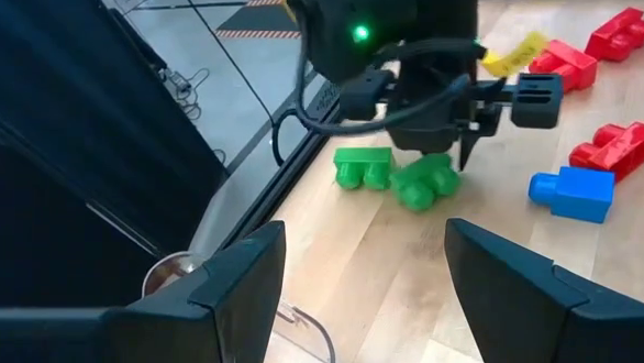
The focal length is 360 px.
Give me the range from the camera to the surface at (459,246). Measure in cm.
The depth is 9.5 cm.

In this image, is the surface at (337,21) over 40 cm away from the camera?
no

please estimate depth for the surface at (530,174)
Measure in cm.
The camera is 34.3 cm from the surface at (530,174).

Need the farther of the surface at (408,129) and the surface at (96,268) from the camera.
The surface at (96,268) is farther.

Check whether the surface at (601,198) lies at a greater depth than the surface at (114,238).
no

